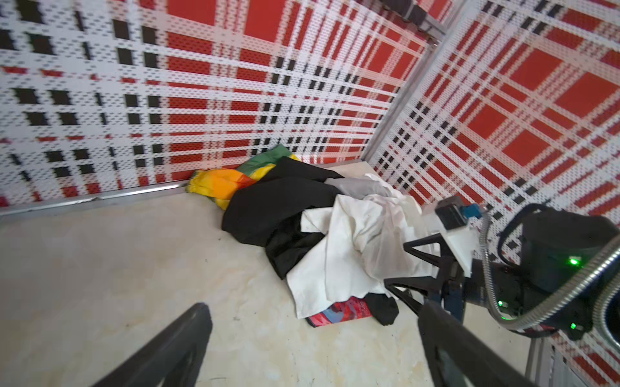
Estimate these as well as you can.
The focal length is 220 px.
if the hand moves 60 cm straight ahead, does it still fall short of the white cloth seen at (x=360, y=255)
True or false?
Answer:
False
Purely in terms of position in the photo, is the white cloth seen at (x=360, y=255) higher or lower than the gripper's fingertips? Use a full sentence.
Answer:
In the photo, the white cloth seen at (x=360, y=255) appears higher than the gripper's fingertips.
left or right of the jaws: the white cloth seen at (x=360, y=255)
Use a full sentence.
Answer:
With respect to the fingers, the white cloth seen at (x=360, y=255) is located on the right.
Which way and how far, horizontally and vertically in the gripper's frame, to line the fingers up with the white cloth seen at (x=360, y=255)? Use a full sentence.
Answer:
To center the white cloth seen at (x=360, y=255) on the tool axis, the gripper moves 9.5 cm to the right and 21.1 cm down.
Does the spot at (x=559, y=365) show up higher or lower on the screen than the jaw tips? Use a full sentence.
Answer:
In the 2D image, the spot at (x=559, y=365) appears lower than the jaw tips.
